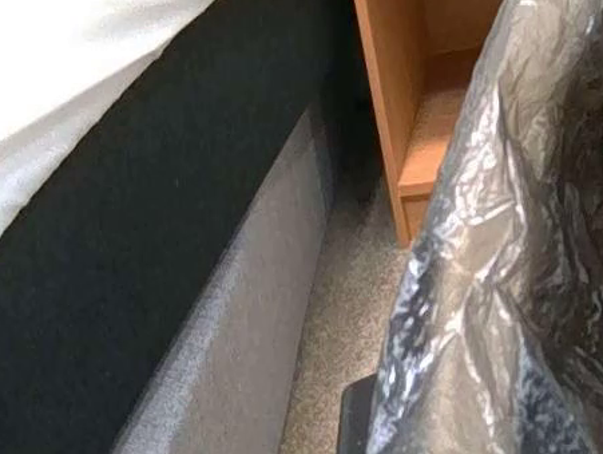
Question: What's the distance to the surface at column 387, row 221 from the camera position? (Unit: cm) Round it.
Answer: 81 cm

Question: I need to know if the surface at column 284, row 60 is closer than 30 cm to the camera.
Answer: no

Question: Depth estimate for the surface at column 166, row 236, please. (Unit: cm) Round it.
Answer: 43 cm

